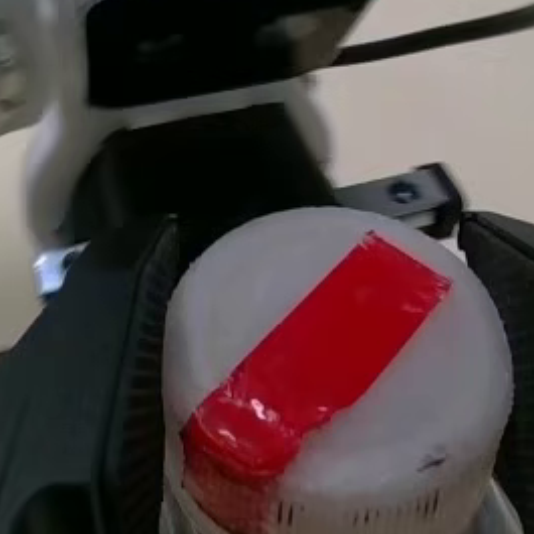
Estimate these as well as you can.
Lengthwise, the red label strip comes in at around 3.4 cm.
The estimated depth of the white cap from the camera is 7.6 cm.
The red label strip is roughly 1.0 cm across.
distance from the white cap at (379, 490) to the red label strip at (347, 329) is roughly 1.6 cm
